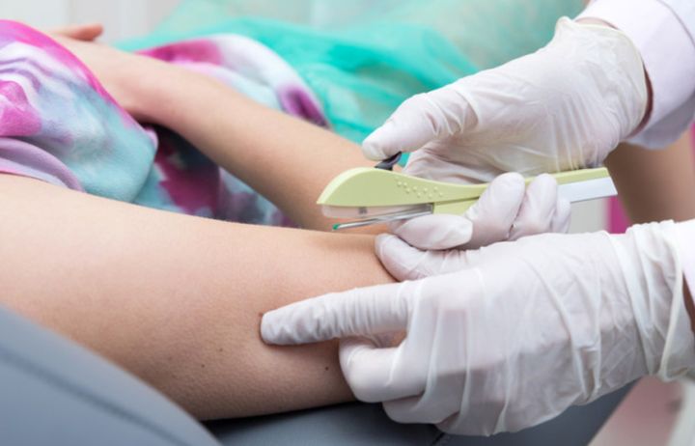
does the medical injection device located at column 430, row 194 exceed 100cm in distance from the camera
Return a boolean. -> false
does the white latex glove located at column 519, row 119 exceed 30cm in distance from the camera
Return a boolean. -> true
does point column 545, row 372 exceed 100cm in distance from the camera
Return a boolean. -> false
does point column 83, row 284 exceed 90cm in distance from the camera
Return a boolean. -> false
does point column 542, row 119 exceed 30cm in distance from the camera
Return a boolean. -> true
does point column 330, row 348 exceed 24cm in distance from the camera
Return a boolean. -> true
